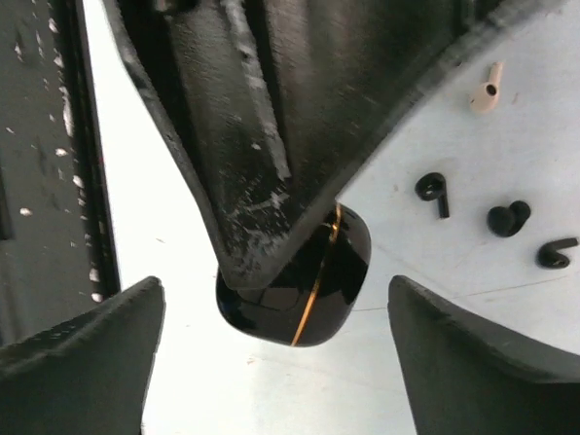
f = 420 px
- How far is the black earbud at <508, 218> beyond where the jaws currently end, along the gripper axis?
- ~8.7 cm.
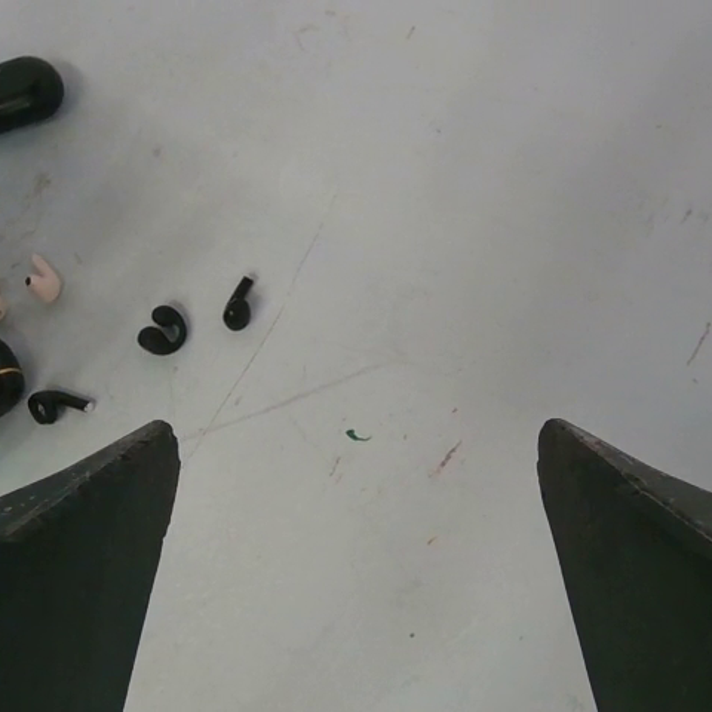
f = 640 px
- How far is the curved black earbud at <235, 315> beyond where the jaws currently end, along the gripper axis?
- ~14.9 cm.
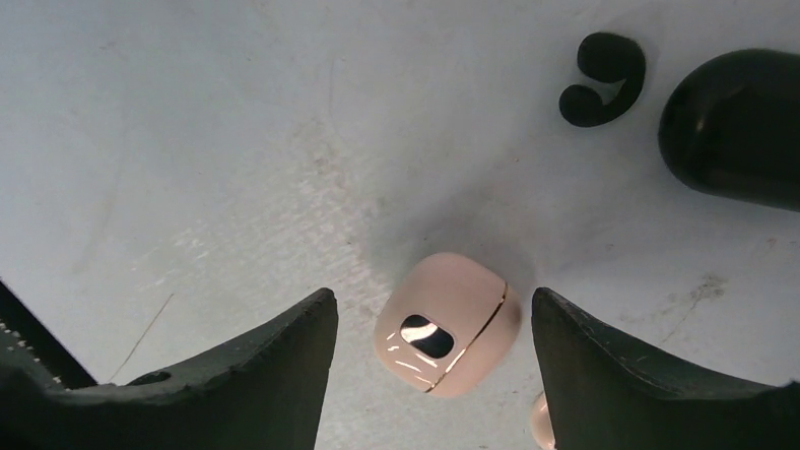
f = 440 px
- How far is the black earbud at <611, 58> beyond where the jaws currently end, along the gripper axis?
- ~3.6 cm.
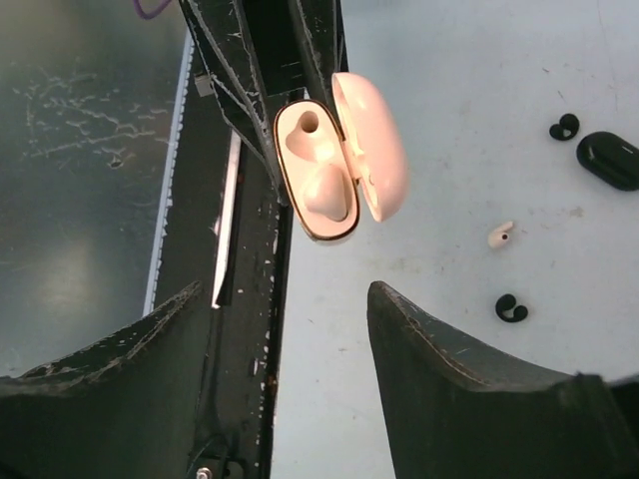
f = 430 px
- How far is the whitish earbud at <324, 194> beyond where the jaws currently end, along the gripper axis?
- ~2.2 cm.
